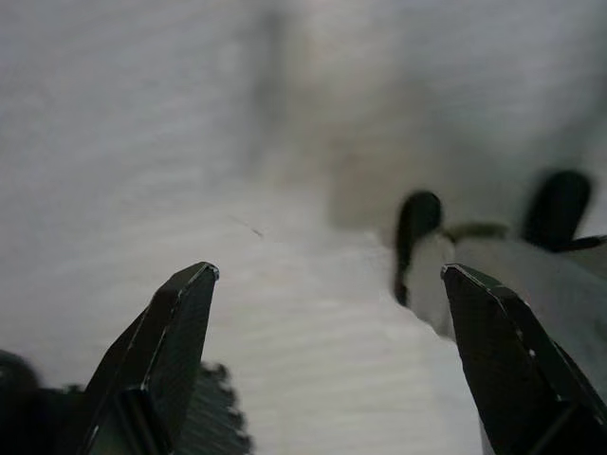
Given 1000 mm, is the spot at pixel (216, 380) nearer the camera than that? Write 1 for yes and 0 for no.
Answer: 1
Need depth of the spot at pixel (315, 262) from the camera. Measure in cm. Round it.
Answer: 62 cm.
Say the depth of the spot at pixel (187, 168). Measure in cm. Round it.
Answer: 64 cm.
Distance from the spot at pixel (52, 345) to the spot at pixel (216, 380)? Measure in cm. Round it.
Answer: 38 cm.
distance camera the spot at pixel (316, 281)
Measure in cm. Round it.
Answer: 63 cm.
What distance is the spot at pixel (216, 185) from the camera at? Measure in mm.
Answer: 632 mm.
